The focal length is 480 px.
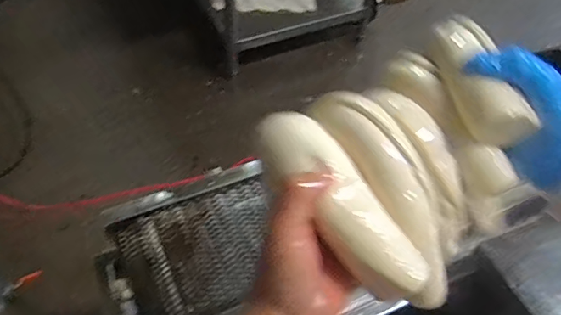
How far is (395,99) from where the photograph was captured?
0.37 meters

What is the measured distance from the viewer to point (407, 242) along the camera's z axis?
32.2 cm

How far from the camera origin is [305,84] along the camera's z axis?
211.7 centimetres

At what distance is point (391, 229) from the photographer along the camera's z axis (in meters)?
0.32

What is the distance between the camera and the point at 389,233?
0.32 meters

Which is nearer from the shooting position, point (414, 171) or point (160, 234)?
point (414, 171)

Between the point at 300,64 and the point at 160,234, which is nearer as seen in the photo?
the point at 160,234

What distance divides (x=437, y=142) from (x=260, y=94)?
170.1cm

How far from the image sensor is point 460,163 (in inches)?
14.34

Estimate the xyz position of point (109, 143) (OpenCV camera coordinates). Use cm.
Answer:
(-63.4, -5.0, 176.8)

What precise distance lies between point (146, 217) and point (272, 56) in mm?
1460

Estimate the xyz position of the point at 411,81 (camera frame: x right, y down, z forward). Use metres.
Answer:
(0.105, -0.061, 0.384)

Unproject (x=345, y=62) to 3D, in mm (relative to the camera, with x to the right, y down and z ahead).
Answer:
(289, -426, 2143)

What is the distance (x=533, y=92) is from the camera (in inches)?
13.63

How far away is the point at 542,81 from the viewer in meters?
0.34

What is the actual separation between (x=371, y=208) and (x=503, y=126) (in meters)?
0.12

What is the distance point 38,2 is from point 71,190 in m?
1.34

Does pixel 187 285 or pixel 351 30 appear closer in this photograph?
pixel 187 285

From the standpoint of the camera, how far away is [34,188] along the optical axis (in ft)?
5.35

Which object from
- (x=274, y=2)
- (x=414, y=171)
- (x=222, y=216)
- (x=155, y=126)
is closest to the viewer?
(x=414, y=171)

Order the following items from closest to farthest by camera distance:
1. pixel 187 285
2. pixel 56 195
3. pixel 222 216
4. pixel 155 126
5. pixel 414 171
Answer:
pixel 414 171
pixel 187 285
pixel 222 216
pixel 56 195
pixel 155 126

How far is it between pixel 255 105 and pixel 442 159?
1.70m

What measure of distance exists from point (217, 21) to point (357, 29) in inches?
24.45
